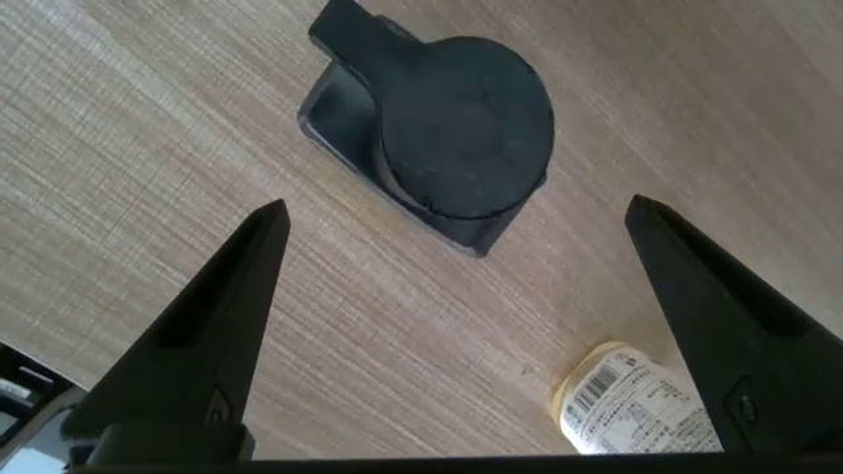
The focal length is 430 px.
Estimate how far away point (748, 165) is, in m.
0.235
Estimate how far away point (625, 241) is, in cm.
22.8
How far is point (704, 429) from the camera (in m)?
0.165
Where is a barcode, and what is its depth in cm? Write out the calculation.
Location: (601, 381)
Opposite edges: (580, 406), (613, 369)
Apparent span = √((613 − 580)² + (406 − 369)²) = 50 px
Actual span ≈ 2.6 cm
Distance = focal length × actual span ÷ apparent span = 430 × 2.6 ÷ 50 = 22.4 cm
